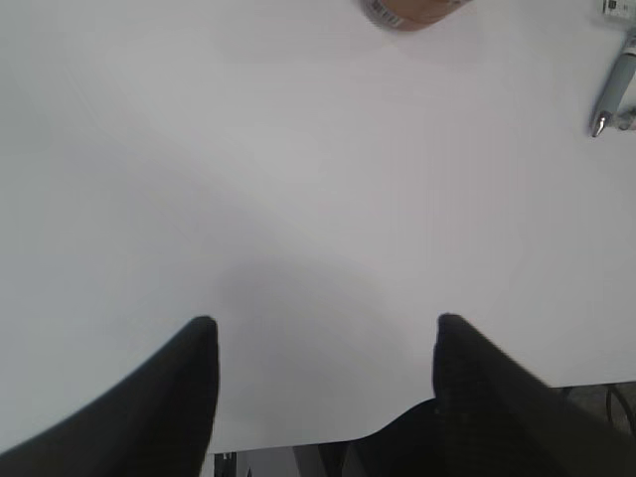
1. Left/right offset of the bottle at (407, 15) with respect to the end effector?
Right by 43 mm
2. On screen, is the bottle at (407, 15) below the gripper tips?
No
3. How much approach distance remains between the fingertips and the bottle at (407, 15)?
174 mm
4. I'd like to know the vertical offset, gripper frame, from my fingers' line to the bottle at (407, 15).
Up by 81 mm
